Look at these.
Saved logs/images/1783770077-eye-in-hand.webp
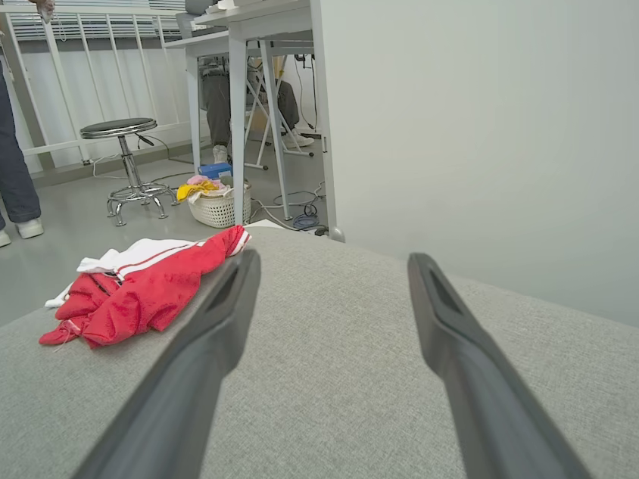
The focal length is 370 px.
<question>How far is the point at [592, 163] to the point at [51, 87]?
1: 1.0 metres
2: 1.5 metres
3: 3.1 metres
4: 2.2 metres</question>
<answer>3</answer>
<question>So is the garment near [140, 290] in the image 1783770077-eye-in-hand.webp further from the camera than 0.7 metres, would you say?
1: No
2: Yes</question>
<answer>1</answer>
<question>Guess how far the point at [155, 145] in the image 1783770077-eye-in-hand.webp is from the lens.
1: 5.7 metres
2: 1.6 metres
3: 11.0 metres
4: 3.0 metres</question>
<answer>4</answer>
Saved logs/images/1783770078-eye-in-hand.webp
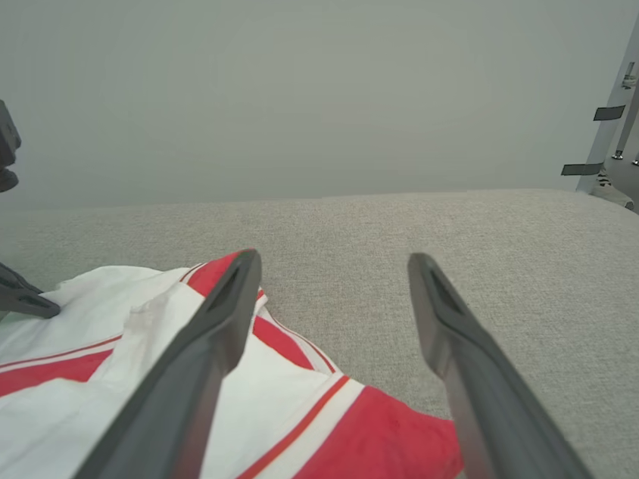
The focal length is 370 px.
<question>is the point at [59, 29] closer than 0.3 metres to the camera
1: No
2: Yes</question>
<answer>1</answer>
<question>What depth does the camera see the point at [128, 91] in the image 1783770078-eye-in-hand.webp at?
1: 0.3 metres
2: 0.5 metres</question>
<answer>2</answer>
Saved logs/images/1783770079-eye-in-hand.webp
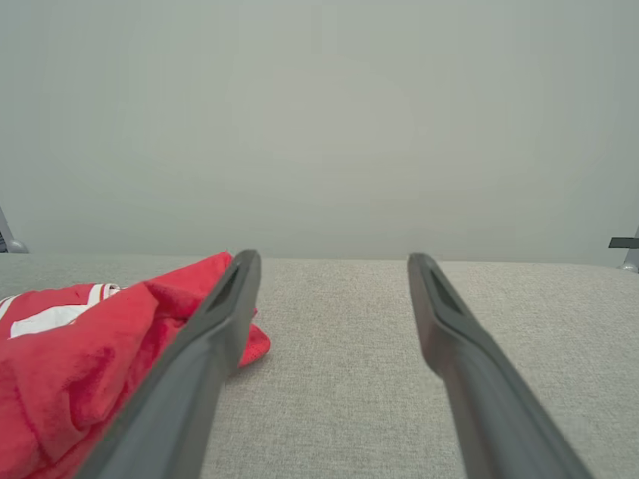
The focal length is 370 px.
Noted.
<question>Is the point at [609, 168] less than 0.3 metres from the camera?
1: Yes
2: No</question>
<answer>2</answer>
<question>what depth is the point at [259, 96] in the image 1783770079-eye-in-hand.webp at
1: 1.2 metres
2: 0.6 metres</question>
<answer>2</answer>
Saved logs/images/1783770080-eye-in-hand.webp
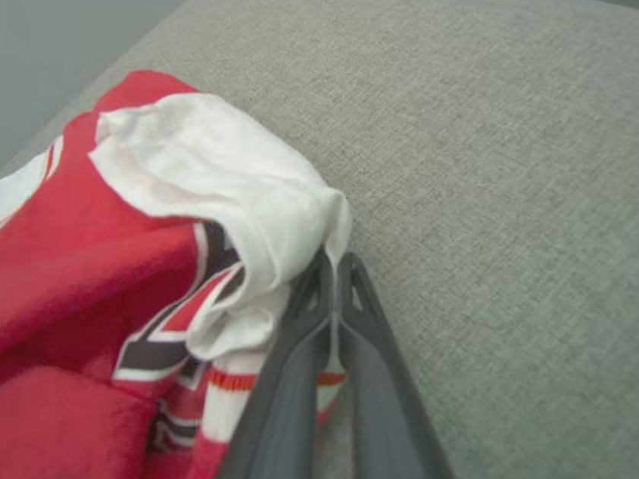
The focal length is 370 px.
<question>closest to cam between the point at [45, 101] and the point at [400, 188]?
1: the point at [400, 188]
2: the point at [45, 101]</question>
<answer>1</answer>
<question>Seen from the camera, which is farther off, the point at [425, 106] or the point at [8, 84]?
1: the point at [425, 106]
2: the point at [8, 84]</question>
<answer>2</answer>
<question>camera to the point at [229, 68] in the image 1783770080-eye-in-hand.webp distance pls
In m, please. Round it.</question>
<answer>0.3 metres</answer>
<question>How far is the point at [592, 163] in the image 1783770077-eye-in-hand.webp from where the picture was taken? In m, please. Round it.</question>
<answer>0.5 metres</answer>
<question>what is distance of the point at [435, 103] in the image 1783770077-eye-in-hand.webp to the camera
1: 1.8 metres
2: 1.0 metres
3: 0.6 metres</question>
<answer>3</answer>
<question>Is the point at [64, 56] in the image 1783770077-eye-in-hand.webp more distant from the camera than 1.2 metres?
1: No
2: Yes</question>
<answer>2</answer>
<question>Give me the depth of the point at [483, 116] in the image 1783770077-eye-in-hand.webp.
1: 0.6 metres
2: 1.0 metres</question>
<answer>1</answer>
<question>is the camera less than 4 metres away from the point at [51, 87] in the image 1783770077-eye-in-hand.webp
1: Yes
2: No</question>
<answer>1</answer>
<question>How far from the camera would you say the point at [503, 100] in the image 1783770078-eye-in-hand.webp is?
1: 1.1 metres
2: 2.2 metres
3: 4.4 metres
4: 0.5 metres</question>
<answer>4</answer>
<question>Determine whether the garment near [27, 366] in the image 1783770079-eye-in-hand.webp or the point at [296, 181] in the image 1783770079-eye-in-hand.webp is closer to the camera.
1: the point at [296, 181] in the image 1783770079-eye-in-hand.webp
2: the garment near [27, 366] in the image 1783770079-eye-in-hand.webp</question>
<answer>2</answer>
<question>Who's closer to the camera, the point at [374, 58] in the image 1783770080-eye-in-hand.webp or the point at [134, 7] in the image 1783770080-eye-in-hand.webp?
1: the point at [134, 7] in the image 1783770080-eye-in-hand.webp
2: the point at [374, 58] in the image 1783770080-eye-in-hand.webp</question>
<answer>2</answer>
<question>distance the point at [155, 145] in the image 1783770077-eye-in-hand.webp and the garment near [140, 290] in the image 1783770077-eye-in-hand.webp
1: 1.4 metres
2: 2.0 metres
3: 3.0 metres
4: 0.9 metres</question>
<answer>3</answer>
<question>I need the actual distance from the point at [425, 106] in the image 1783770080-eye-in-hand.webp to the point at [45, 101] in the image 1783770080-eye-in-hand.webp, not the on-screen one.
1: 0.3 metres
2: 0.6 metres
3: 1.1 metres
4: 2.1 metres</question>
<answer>2</answer>
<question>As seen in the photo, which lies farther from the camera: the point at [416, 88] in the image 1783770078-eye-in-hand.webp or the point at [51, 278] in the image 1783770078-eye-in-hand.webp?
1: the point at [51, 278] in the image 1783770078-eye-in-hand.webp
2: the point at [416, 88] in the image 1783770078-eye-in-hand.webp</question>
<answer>2</answer>
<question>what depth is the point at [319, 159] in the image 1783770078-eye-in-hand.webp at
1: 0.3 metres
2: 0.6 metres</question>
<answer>2</answer>
